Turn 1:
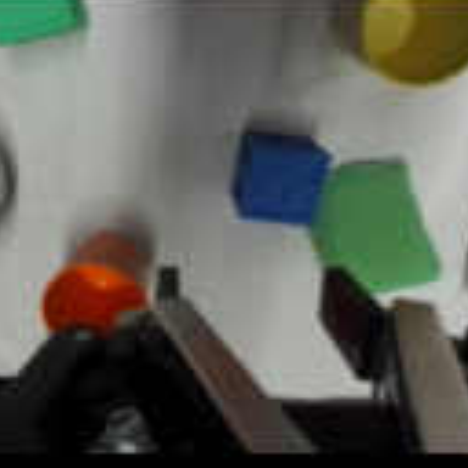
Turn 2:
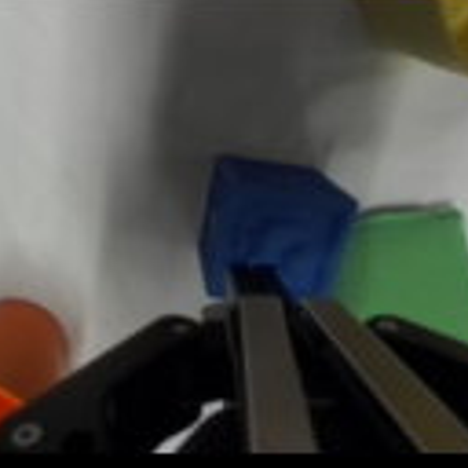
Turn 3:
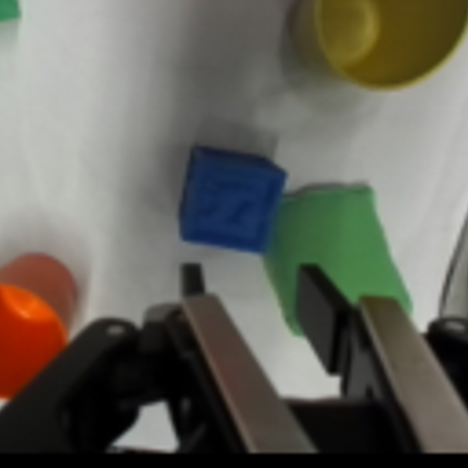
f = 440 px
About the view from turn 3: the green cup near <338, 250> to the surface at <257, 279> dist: 72 millimeters.
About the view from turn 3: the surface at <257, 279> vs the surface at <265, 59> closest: The surface at <265, 59>.
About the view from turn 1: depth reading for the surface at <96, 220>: 374 millimeters.
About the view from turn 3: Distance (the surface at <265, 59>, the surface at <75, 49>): 129 millimeters.
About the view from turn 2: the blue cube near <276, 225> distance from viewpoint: 199 millimeters.
